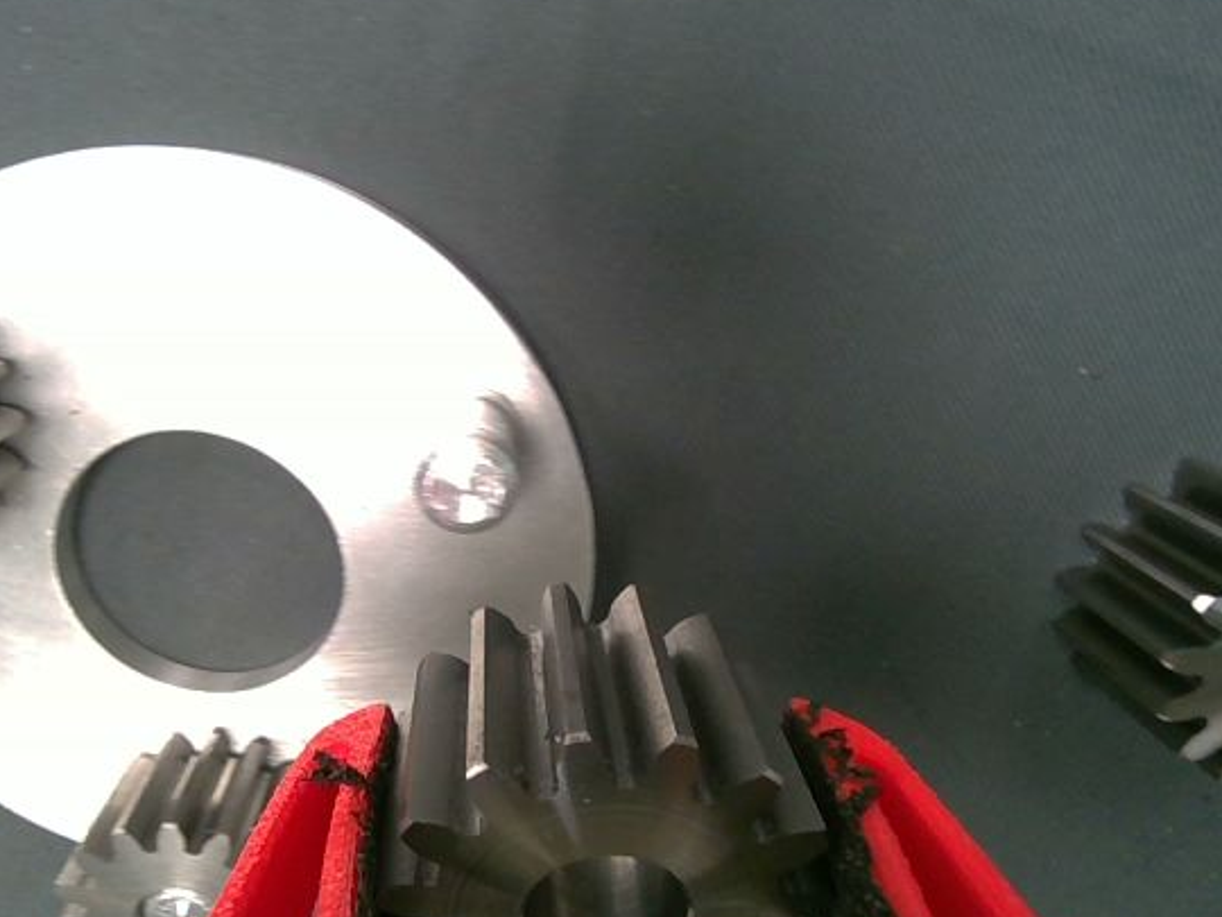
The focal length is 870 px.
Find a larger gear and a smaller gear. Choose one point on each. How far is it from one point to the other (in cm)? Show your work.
Larger gear: pixel (605, 816), depth ~ 7.4 cm
Smaller gear: pixel (143, 881), depth ~ 14.6 cm
Difference across the image ~ 8.0 cm
Depth difference = 14.6 - 7.4 = 7.2 cm
Total distance = sqrt(difference across the image**2 + depth difference**2) = sqrt(8.0**2 + 7.2**2) = 10.8 cm
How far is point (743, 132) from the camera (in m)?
0.14
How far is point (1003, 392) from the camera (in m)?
0.15
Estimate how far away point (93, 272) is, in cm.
13.5
